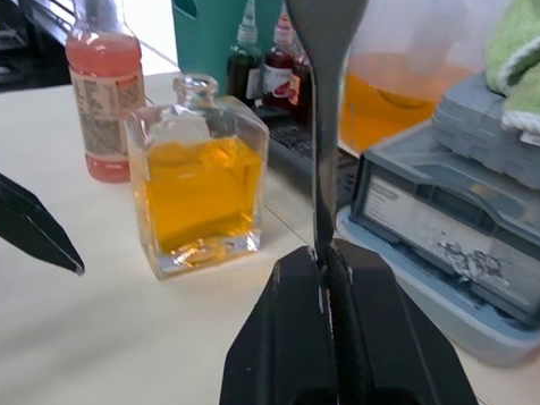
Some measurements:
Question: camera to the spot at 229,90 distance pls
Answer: about 53 centimeters

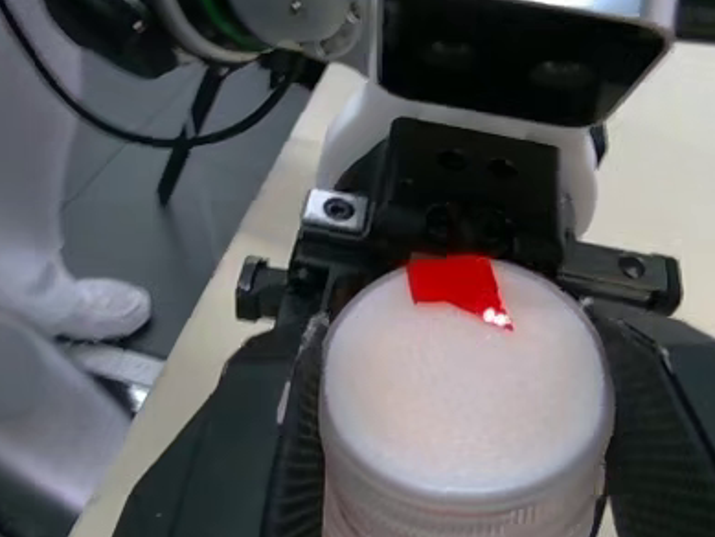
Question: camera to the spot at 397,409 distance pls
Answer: about 8 centimeters

